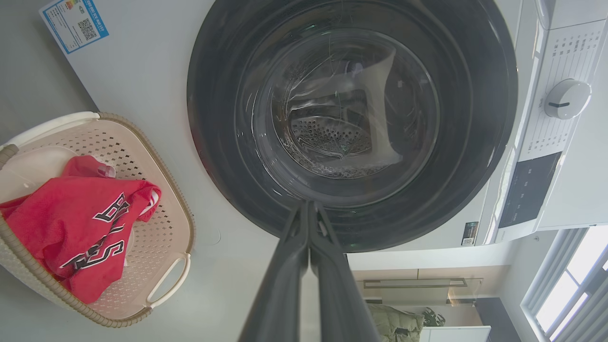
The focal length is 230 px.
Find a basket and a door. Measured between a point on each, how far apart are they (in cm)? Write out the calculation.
Basket: pixel (175, 223), depth ≈ 41.7 cm
Door: pixel (218, 142), depth ≈ 34.6 cm
Offset in the image plane ≈ 17.0 cm
Depth offset = 41.7 − 34.6 = 7.1 cm
Distance = √(offset in the image plane² + depth offset²) = √(17.0² + 7.1²) = 18.4 cm
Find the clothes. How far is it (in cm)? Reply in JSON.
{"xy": [71, 213], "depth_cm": 30.0}
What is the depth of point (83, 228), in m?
0.307
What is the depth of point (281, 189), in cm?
42.6
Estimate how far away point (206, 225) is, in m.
0.477
